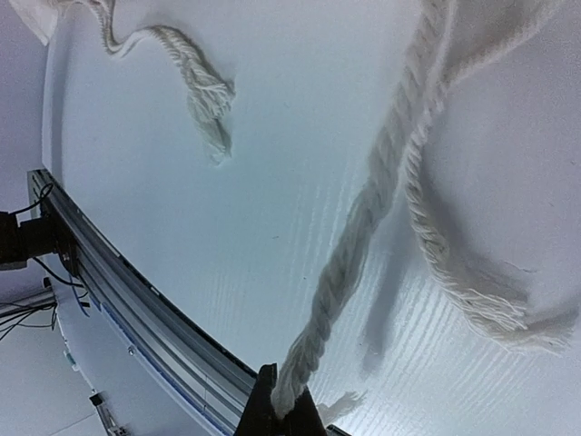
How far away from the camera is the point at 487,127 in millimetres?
100

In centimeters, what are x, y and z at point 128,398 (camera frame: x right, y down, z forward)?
(-26.3, 30.3, 42.2)

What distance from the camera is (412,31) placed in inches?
4.21

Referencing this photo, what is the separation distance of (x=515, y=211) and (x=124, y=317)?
36.8cm

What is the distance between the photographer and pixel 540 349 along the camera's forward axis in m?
0.097

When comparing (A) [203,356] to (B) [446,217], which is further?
(A) [203,356]

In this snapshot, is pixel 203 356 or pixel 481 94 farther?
pixel 203 356

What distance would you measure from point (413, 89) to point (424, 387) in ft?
0.472

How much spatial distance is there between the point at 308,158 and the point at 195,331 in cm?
18.4

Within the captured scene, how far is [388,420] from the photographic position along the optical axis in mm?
151

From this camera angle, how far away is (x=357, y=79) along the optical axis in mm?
127

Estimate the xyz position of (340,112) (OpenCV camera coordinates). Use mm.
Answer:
(26, -49, 136)

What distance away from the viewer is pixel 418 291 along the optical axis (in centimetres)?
13.0

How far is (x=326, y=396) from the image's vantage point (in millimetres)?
176

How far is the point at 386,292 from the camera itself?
0.458 feet

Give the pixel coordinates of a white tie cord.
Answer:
(381, 209)

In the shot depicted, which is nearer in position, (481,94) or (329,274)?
(481,94)

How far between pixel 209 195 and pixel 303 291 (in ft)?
0.283
